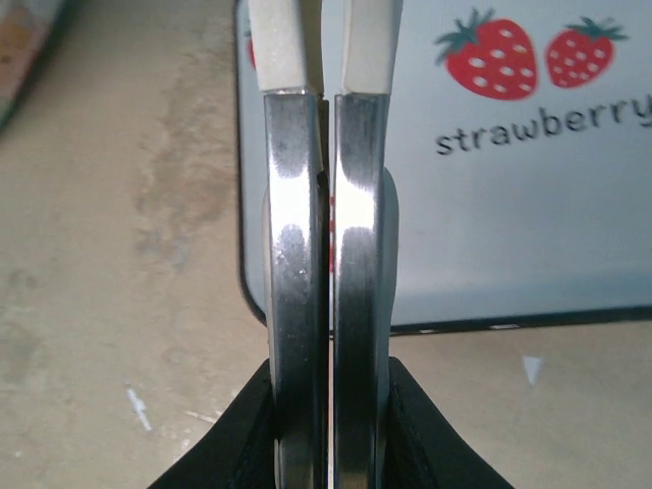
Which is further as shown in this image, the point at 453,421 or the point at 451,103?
the point at 451,103

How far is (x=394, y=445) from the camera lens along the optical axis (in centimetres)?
7.4

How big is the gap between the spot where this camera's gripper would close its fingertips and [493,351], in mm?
141

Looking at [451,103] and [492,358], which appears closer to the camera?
[492,358]

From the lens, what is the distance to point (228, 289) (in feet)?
0.848

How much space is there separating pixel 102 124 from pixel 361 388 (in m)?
0.332

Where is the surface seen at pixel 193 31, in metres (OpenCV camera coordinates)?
(-0.104, -0.164, 0.308)

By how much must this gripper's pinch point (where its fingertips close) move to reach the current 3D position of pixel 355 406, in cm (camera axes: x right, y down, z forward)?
(0.4, -0.2, -2.1)

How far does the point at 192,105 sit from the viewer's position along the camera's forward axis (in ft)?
0.968

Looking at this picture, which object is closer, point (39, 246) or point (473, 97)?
point (473, 97)

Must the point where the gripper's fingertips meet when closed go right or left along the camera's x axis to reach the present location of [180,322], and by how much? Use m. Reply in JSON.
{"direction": "left", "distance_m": 0.098}

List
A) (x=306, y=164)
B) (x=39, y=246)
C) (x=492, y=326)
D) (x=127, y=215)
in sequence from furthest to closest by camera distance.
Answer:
(x=39, y=246) > (x=127, y=215) > (x=492, y=326) > (x=306, y=164)

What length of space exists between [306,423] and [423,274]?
0.155 metres

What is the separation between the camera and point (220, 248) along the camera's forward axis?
0.872ft

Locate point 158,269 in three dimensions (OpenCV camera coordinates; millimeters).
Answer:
(-117, 19, 278)

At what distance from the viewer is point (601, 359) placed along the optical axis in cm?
19.1

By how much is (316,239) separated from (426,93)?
198 millimetres

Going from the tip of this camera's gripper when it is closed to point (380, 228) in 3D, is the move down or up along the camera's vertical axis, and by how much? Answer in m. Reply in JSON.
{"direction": "up", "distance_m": 0.035}

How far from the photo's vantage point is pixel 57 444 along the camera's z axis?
0.279 meters

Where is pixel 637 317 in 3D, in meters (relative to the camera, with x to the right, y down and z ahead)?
(0.138, 0.033, 0.175)

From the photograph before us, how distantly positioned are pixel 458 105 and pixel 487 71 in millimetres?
25

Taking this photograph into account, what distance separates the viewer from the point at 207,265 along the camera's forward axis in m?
0.267

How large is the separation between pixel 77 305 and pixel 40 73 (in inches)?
8.61

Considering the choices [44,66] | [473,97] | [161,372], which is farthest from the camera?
[44,66]

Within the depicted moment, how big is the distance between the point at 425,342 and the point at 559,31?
0.620ft

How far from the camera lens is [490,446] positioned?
0.650ft

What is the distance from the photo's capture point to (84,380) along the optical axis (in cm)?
28.1
